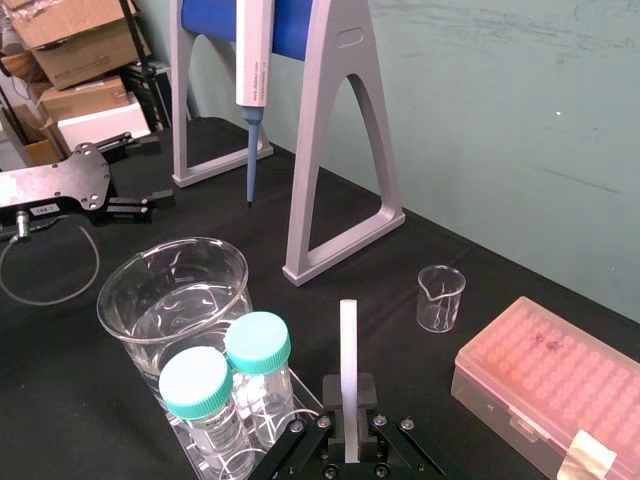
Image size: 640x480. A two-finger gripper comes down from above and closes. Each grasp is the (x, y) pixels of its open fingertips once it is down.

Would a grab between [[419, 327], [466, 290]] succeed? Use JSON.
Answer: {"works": true}

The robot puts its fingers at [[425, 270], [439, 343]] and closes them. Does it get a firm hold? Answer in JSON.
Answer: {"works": true}

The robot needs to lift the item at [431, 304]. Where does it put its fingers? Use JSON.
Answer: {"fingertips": [[404, 297], [471, 310]]}

